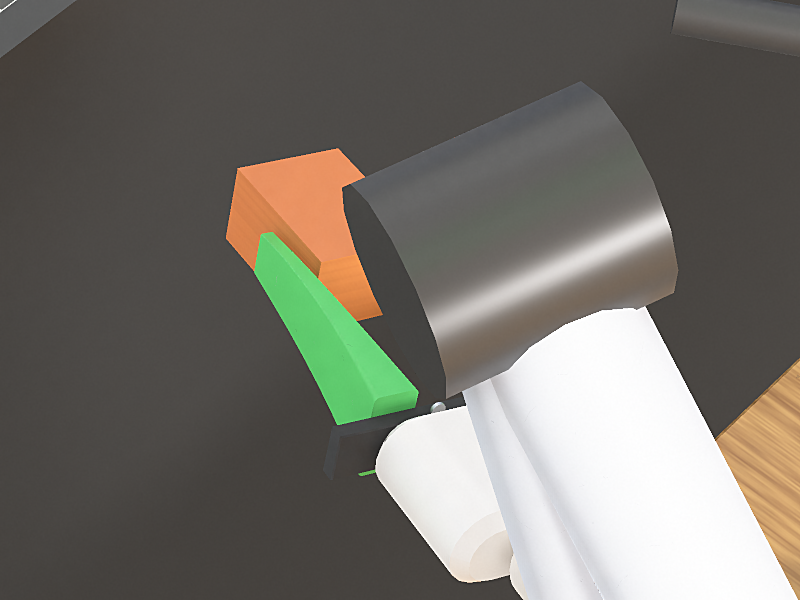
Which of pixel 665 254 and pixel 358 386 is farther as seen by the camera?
pixel 358 386

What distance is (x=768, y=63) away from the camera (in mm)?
1527

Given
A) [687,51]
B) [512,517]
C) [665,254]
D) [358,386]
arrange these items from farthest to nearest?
[687,51], [358,386], [512,517], [665,254]

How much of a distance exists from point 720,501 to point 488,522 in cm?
13.7

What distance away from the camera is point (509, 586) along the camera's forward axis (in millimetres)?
1666

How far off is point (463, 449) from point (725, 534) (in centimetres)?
16.0

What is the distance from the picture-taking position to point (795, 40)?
1.08m

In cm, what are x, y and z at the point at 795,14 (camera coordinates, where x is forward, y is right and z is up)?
(108.3, 17.0, 12.3)

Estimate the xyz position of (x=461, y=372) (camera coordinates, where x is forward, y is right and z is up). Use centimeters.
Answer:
(59.3, 1.4, -1.7)

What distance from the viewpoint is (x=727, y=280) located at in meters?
1.65

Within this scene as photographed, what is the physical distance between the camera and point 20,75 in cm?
104.2

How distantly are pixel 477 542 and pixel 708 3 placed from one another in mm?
404

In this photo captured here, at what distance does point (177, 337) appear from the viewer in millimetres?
1228

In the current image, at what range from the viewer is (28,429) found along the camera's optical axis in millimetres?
1181

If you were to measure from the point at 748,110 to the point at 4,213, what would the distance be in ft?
1.98

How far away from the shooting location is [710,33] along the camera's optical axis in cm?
108.7

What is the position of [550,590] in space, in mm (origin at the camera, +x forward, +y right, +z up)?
(652, 39, -75)

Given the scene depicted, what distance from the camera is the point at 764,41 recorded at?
1.08m

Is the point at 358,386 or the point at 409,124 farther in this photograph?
the point at 409,124

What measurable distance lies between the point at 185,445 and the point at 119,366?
3.70 inches

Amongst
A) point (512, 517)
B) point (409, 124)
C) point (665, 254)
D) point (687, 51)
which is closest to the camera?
point (665, 254)

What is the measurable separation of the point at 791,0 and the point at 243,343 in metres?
0.44
